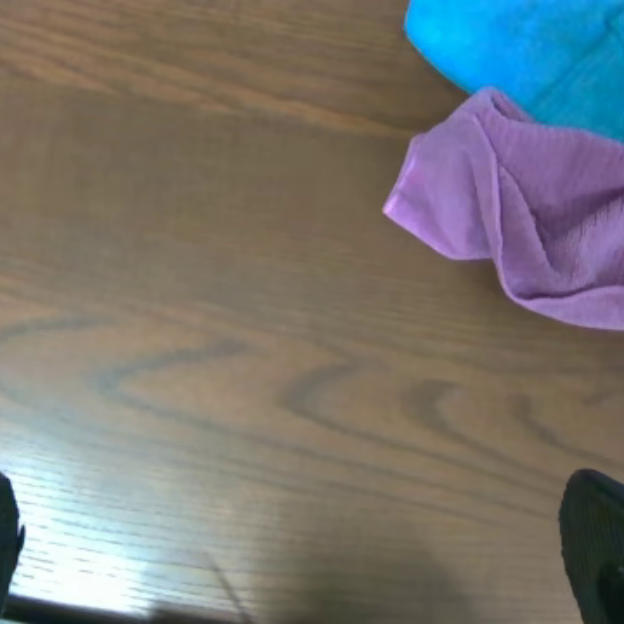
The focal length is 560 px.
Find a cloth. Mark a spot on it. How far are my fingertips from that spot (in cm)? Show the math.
Where the fingertips would meet: at (279, 516), depth: about 9.5 cm
Cloth: at (595, 215), depth: about 40.2 cm
Forward = object depth - fingertip depth = 40.2 - 9.5 = 30.7 cm
Right of the fingertips: about 22.7 cm
Down from the fingertips: about -10.2 cm
Straight-line distance = sqrt(forward^2 + right^2 + down^2) = sqrt(30.7^2 + 22.7^2 + (-10.2)^2) = 39.5 cm
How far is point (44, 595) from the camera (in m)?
0.386
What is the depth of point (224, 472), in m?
0.403
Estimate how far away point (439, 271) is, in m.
0.431
